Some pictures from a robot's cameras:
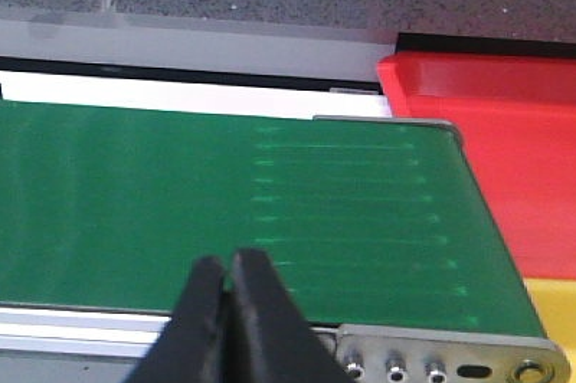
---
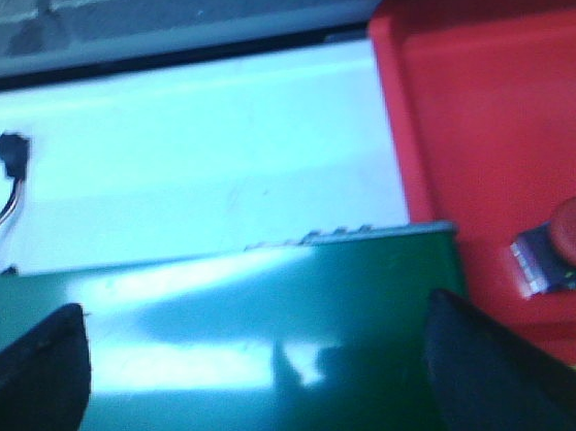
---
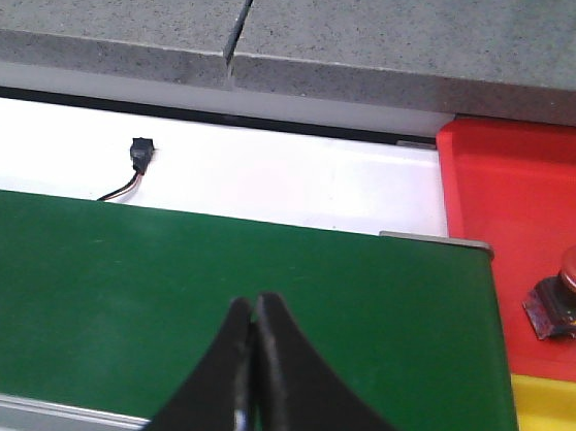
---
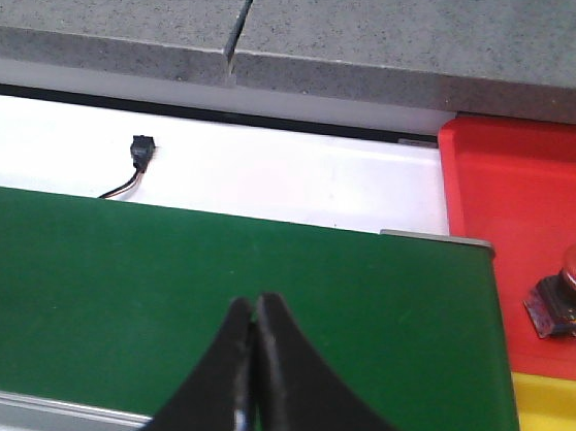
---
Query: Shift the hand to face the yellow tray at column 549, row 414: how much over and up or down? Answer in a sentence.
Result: Translate 19.8 cm right and 18.8 cm down.
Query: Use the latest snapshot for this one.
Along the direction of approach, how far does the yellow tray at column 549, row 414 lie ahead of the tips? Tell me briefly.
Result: Around 17.6 cm to go.
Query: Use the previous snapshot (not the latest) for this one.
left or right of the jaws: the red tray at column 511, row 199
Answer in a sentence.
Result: It's right for the red tray at column 511, row 199.
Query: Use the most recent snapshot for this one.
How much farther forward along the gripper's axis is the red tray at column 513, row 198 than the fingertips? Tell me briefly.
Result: Approx. 34.8 cm.
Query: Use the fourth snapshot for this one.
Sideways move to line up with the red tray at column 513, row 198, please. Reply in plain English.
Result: Roughly 23.8 cm right for the red tray at column 513, row 198.
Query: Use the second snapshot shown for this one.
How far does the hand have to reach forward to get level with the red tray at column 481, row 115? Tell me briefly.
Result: The red tray at column 481, row 115: 24.4 cm.
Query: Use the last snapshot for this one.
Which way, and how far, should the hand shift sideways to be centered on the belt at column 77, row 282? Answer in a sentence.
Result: It comes to 12.0 cm left.
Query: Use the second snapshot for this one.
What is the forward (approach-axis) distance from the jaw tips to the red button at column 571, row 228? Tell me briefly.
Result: Roughly 12.4 cm ahead of the tips.
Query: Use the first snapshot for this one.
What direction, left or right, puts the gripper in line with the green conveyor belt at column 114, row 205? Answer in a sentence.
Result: I'm going with left.
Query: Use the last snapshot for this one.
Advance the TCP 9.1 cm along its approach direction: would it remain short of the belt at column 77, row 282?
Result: Yes.
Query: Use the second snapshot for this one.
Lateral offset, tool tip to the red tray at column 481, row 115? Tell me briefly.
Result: Estimate: 15.0 cm right.
